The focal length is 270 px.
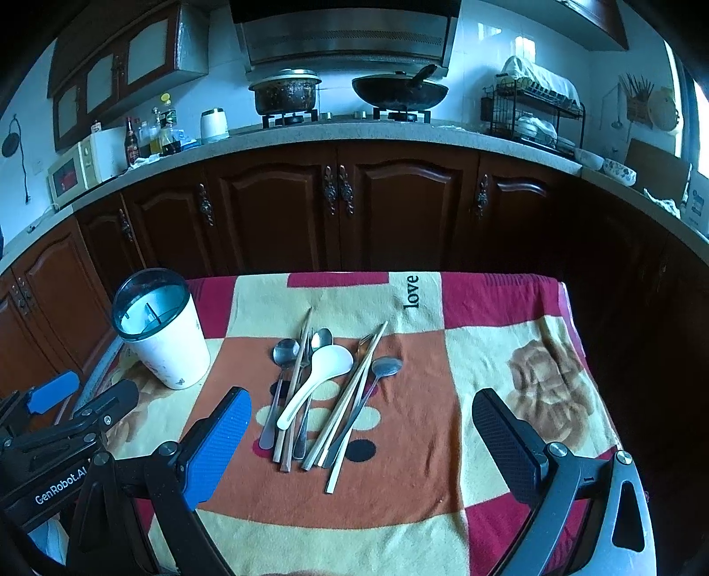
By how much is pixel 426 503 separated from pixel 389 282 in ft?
1.034

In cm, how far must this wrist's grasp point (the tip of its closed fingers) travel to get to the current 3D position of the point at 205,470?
8.0

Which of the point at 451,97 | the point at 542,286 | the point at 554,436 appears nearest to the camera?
the point at 554,436

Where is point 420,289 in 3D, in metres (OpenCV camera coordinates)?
(0.099, -0.040, 0.421)

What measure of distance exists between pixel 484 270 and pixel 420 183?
0.383 meters

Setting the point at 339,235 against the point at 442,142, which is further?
the point at 339,235

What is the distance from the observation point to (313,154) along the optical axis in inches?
25.33

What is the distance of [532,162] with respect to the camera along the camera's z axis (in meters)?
0.607

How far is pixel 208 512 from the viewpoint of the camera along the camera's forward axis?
0.659 ft

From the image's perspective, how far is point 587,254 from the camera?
0.624 m

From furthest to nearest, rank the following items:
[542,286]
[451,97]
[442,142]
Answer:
1. [451,97]
2. [442,142]
3. [542,286]

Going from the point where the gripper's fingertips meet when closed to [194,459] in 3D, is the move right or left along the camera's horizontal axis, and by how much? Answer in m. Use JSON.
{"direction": "left", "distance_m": 0.051}

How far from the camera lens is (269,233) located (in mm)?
800

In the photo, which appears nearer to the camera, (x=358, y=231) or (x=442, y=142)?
(x=442, y=142)

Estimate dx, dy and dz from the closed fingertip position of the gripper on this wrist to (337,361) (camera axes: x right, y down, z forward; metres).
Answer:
(-0.027, 0.025, 0.232)

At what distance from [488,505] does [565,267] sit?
959mm

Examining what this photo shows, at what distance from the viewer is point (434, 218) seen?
0.762 metres

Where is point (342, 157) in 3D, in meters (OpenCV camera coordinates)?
(-0.040, -0.427, 0.649)

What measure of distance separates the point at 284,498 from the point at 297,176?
0.743 m

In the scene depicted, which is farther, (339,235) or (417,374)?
(339,235)

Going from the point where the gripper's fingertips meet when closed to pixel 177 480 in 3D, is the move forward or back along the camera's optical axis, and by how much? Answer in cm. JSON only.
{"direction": "back", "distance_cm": 7.6}

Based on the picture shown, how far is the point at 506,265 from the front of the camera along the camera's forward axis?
848mm

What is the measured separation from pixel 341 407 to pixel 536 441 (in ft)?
0.852

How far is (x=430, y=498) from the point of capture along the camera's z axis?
0.732 feet

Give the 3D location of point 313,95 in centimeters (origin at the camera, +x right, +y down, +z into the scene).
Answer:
(-15.1, -75.1, 70.5)

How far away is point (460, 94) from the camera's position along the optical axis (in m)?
0.892

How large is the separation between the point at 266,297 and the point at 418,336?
9.65 inches
